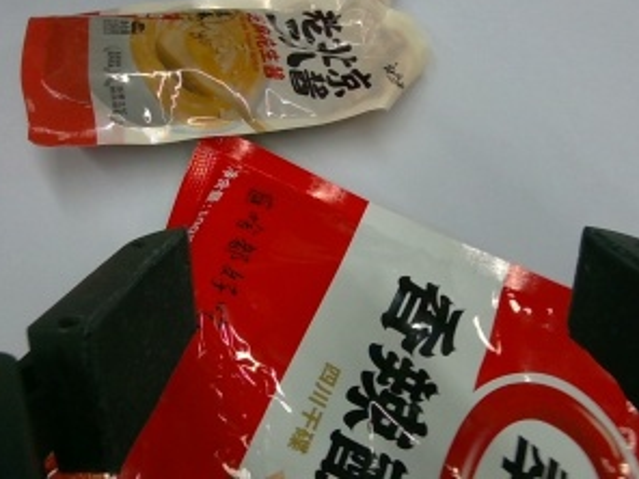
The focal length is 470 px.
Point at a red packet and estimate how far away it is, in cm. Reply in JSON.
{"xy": [404, 359], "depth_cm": 15.2}
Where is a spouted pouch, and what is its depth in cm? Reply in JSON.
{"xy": [221, 63], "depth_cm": 18.2}
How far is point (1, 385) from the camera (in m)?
0.057
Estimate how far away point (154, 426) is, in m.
0.120
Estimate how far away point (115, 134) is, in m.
0.165
